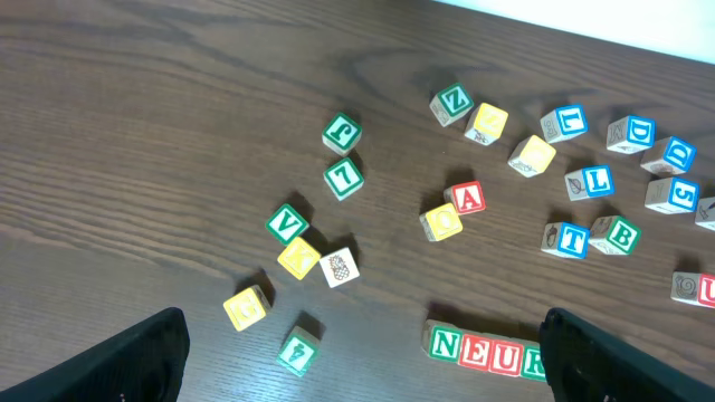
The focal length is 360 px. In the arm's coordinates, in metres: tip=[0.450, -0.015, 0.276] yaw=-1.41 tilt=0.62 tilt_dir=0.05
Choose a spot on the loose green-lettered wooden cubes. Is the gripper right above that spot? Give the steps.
Loose green-lettered wooden cubes: at (343, 176)
Where the gripper would land: (336, 278)
Offset right in the image ≈ 0.005 m
Offset up in the image ≈ 0.098 m
Image right, in the arm's axes = (cos(yaw), sin(yaw)) = (cos(-1.41), sin(-1.41)) = (0.160, -0.987)
Image up, in the arm's axes = (-sin(yaw), cos(yaw)) = (0.987, 0.160)
Move = offset right × image right + offset up × image up = 0.005 × (0.160, -0.987) + 0.098 × (0.987, 0.160) = (0.098, 0.011) m
New position = tip + move = (0.450, -0.015) + (0.098, 0.011) = (0.548, -0.004) m
Distance to move = √(0.098² + 0.011²) = 0.099 m
Lined up (within 0.02 m)? 0.099 ≥ 0.02, so no
